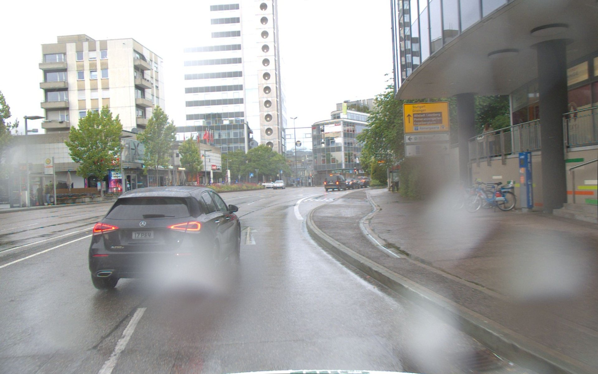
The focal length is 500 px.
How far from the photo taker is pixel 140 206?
6.42 metres

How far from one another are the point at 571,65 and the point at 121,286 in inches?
700

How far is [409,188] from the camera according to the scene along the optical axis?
116 ft

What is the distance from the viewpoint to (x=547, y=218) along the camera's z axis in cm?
1360

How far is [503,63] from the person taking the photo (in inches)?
699

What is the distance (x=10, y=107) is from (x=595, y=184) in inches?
1473

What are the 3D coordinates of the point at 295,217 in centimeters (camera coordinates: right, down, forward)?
(-35, 131, 2072)

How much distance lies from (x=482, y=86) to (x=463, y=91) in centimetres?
119

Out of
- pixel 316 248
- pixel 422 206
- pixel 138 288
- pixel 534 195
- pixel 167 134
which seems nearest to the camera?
pixel 138 288

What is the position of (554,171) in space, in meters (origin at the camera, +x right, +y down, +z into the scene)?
(7.57, -0.35, 15.18)

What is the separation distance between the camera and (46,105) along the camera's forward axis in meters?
80.0

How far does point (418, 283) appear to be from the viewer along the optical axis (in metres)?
6.75

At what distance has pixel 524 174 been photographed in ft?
53.9

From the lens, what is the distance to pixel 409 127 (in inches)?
1095

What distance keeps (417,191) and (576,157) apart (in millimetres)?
17078

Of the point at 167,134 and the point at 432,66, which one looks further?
the point at 167,134

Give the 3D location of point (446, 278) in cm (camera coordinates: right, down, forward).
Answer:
(198, 124, 697)

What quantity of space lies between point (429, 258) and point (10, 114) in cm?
3680

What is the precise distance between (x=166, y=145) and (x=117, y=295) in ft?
200

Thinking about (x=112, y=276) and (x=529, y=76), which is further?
(x=529, y=76)

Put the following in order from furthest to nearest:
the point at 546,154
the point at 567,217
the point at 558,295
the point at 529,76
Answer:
1. the point at 529,76
2. the point at 546,154
3. the point at 567,217
4. the point at 558,295

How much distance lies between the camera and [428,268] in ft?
26.0
